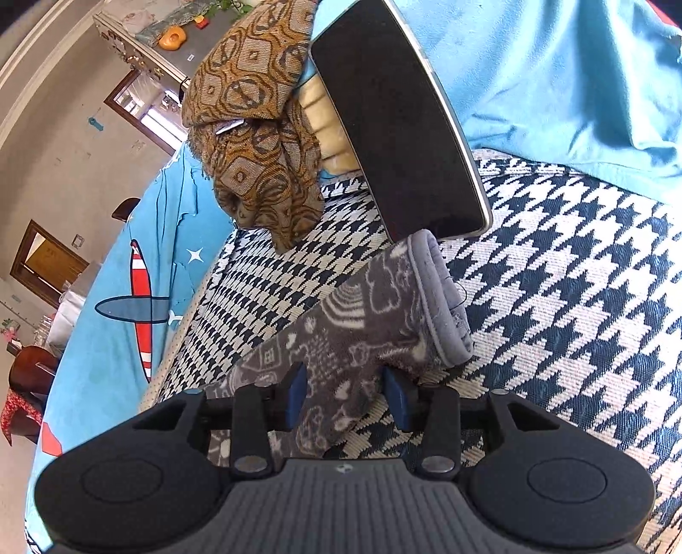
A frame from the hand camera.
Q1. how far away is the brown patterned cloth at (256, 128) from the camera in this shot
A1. Its depth is about 22.3 centimetres.

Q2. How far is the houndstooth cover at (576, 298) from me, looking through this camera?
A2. 11.4 centimetres.

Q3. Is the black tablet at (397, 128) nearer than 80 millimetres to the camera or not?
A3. no

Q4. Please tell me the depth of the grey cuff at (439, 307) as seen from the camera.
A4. Around 13.3 centimetres.

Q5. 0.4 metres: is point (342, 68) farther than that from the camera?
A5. no

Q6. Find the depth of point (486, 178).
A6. 18.5 centimetres, roughly.

